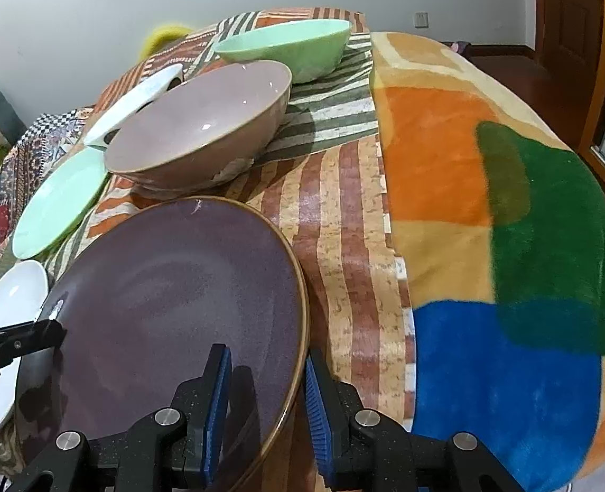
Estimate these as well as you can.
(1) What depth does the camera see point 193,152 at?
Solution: The camera is 17.1 cm from point 193,152.
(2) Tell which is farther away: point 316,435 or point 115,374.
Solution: The farther one is point 115,374.
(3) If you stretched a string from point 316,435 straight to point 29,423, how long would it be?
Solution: roughly 16.4 cm
